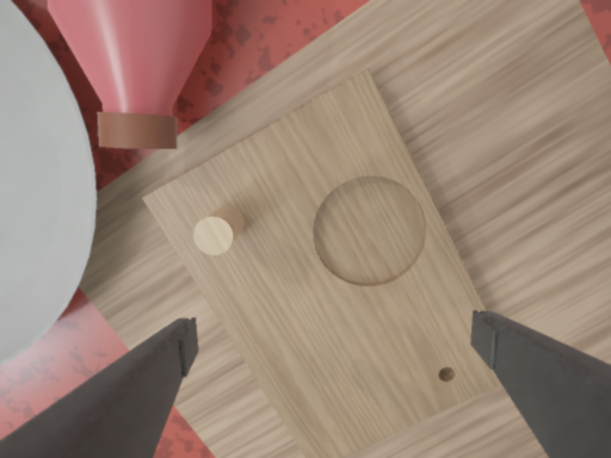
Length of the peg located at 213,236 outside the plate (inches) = 1.1 inches
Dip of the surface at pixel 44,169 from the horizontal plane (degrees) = 0 degrees
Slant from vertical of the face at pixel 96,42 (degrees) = 60 degrees
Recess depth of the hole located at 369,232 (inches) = 0.2 inches
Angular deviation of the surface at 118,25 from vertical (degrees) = 61 degrees
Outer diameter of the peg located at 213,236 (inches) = 0.6 inches
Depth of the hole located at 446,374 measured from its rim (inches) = 0.3 inches
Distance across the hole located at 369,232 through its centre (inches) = 2.1 inches
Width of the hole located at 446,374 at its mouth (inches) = 0.3 inches
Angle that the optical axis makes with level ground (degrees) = 78 degrees
